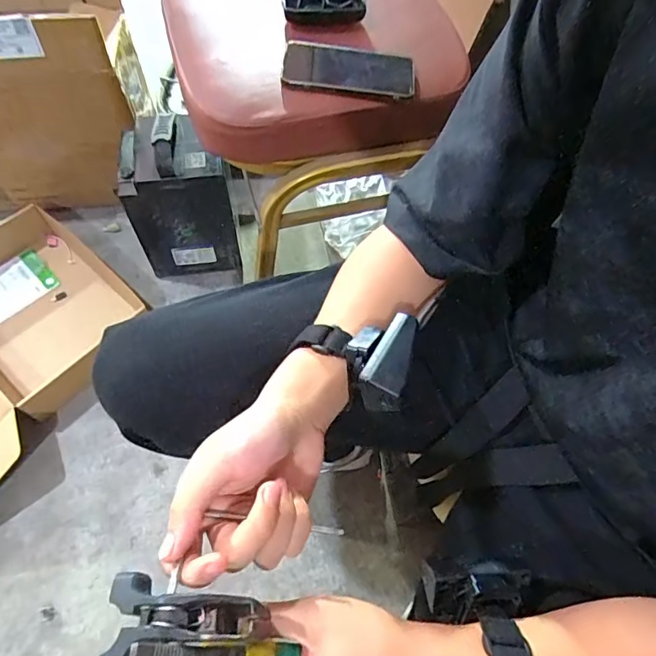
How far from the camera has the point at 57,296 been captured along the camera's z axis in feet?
3.312

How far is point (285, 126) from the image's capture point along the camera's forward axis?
0.589 m

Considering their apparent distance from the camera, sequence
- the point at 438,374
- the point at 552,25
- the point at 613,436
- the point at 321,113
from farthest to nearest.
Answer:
the point at 321,113, the point at 438,374, the point at 613,436, the point at 552,25

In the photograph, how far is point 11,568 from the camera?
2.471 feet

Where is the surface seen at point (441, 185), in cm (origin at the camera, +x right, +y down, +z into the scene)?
(9.1, -11.4, 38.8)

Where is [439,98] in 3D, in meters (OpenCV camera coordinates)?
(0.143, -0.294, 0.621)

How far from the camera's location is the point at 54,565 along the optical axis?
76.2 centimetres

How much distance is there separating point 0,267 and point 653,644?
1.183 meters

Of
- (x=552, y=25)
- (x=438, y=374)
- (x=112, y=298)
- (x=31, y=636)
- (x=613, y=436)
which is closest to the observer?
(x=552, y=25)

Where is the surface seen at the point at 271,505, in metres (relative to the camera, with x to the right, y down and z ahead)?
(-0.031, 0.096, 0.264)

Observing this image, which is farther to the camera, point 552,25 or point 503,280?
point 503,280

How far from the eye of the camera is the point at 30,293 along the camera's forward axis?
3.403 ft

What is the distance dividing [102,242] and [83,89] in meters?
0.336

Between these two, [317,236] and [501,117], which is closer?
[501,117]

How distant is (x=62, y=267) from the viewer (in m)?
1.042

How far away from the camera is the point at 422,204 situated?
40.7 cm

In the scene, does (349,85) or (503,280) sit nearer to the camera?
(503,280)

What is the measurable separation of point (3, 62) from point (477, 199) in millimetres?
843

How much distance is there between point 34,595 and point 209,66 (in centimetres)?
80.6

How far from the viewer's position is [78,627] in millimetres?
728

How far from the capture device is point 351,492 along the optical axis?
822 millimetres

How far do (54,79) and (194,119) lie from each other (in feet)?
1.290

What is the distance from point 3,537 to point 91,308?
1.496ft
